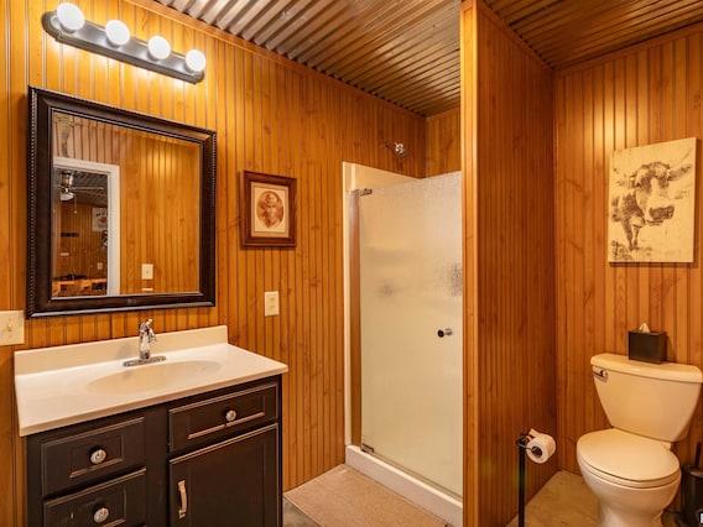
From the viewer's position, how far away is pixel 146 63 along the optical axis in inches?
66.2

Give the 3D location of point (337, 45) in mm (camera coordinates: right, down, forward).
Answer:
(-76, -1159, 2083)

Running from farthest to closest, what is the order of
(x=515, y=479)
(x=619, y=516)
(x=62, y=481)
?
1. (x=515, y=479)
2. (x=619, y=516)
3. (x=62, y=481)

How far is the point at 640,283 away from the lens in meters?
2.15

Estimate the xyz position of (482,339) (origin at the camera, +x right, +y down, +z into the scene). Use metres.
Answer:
(0.59, 0.34, 1.78)

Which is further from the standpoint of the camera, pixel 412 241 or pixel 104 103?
pixel 412 241

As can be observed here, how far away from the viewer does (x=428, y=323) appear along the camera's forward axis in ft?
6.97

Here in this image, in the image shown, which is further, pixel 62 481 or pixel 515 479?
pixel 515 479

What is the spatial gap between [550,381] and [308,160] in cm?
196

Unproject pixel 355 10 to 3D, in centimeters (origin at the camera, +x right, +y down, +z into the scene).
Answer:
(2, -117, 182)

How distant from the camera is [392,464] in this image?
2.30m

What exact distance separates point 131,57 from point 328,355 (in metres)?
1.81

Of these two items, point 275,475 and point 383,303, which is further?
point 383,303

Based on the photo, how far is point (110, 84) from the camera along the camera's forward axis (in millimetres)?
1614

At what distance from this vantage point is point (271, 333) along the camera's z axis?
2129 millimetres

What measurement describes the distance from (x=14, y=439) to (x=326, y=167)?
6.23 ft

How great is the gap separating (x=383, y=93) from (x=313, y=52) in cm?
66

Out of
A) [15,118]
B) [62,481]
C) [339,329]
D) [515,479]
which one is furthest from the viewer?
[339,329]

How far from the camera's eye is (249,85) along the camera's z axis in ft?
6.70

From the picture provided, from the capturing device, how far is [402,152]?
2830mm

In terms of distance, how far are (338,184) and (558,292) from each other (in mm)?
1515

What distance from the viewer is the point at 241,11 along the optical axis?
181 centimetres

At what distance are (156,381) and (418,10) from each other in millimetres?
2008
